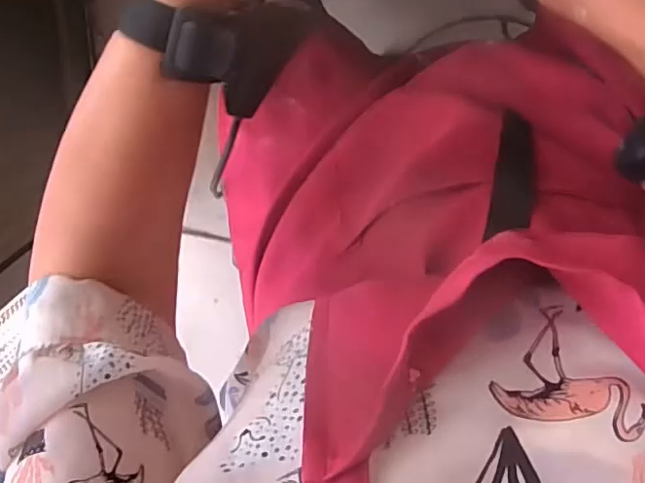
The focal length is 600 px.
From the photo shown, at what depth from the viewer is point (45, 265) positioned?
0.282 meters

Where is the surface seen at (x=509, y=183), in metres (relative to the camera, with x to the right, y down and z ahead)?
(0.110, -0.033, 0.340)

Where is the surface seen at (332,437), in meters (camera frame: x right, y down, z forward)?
(0.002, 0.069, 0.201)

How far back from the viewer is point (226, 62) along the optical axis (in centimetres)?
26.5

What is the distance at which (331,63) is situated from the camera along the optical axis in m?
0.486

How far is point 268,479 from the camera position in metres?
0.204

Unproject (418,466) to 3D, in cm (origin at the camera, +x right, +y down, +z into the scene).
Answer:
(3.0, 7.7, 19.1)

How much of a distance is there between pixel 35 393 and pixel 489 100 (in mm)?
360

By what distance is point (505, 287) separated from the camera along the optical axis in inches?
9.75

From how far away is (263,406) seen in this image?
0.234m

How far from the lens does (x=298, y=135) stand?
458mm

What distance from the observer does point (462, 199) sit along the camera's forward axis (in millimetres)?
336

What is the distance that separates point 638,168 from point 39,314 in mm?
316

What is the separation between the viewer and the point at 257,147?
17.87 inches
